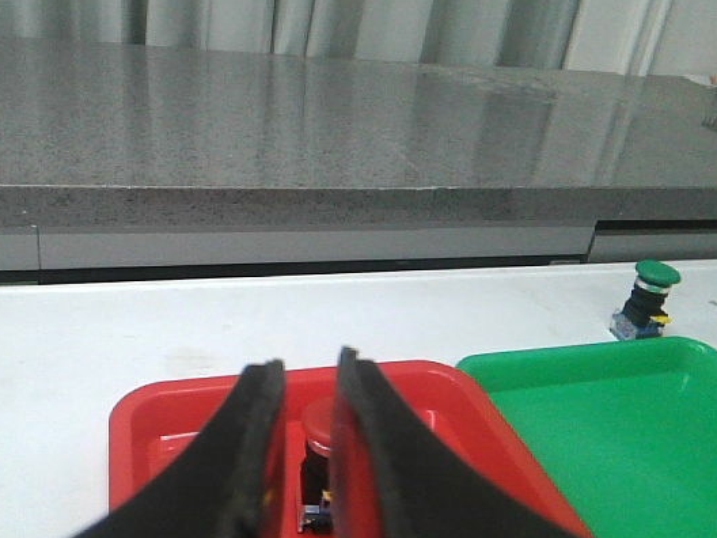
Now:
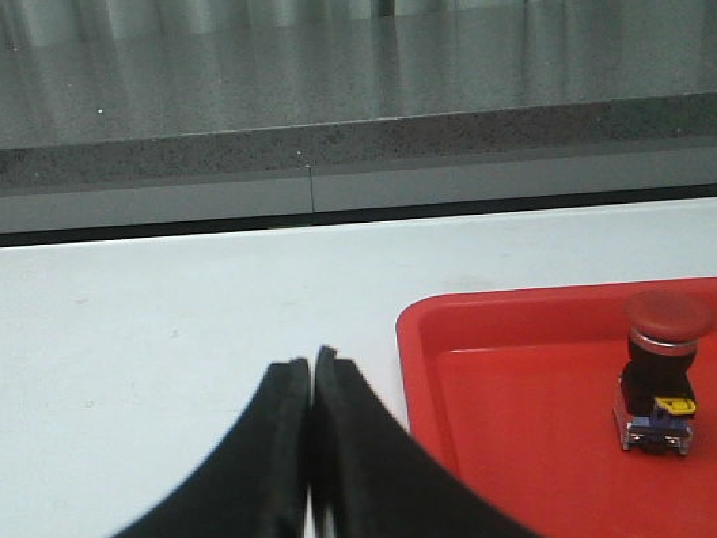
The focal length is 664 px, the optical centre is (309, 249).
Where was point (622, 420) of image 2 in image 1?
[300, 505]
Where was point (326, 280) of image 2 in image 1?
[47, 353]
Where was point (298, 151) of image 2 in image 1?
[23, 210]
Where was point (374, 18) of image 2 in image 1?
[124, 45]
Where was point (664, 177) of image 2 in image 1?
[364, 252]
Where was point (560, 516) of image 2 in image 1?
out of view
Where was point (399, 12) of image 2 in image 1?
[151, 42]
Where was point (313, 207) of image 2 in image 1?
[39, 264]
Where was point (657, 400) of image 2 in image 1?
[324, 492]
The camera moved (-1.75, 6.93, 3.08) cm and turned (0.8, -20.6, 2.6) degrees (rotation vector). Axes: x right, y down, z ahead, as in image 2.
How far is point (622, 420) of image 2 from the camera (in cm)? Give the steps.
Same point in image 1: (300, 505)
Lens distortion: small
Corrected for the turn = (300, 505) rotated by (-0.8, 20.6, -2.6) degrees = (562, 528)
Parallax in y = 528 - 420 = 108 px
Pixels from centre = 528 - 249 = 279 px
Depth = (focal length * move down - pixels from centre * move ahead) / parallax = (664 * 6.93 - 279 * 3.08) / 108 = (4601.52 - 859.32) / 108 = 3742.2 / 108 = 34.6 cm
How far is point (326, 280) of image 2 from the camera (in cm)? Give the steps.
Same point in image 1: (47, 353)
Lens distortion: small
Corrected for the turn = (47, 353) rotated by (-0.8, 20.6, -2.6) degrees = (303, 361)
Parallax in y = 361 - 280 = 81 px
Pixels from centre = 361 - 249 = 112 px
Depth = (focal length * move down - pixels from centre * move ahead) / parallax = (664 * 6.93 - 112 * 3.08) / 81 = (4601.52 - 344.96) / 81 = 4256.56 / 81 = 52.6 cm
